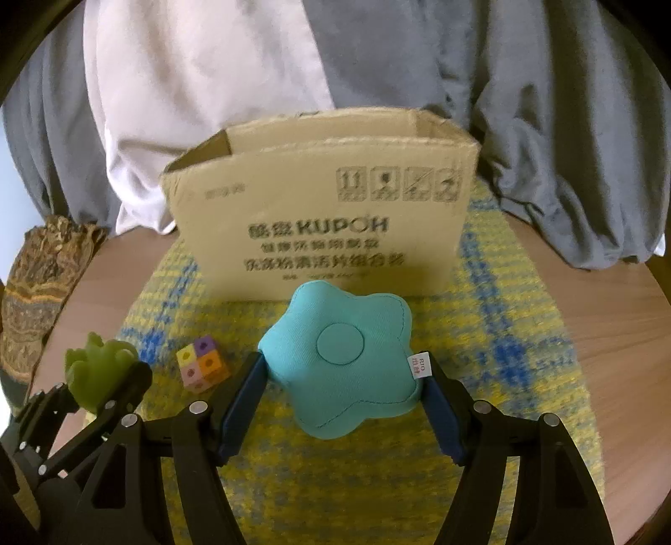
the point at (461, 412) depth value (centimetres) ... 7
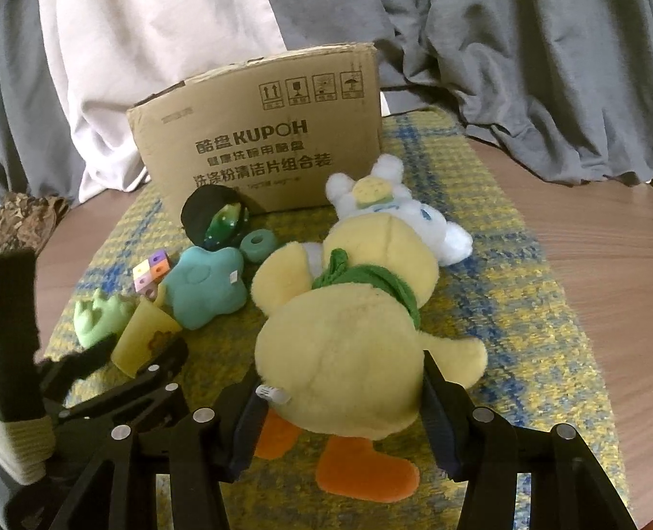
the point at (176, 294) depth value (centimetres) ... 21
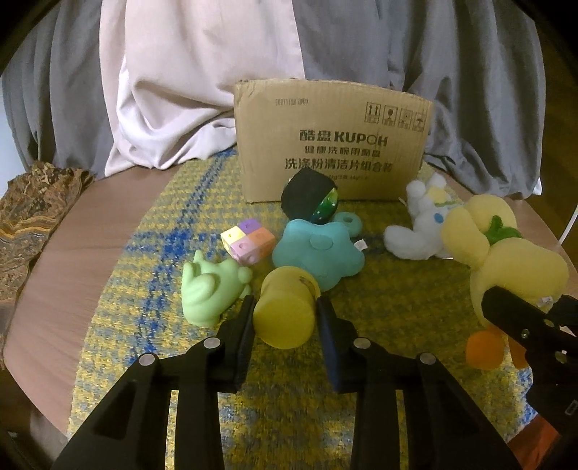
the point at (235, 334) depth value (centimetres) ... 9
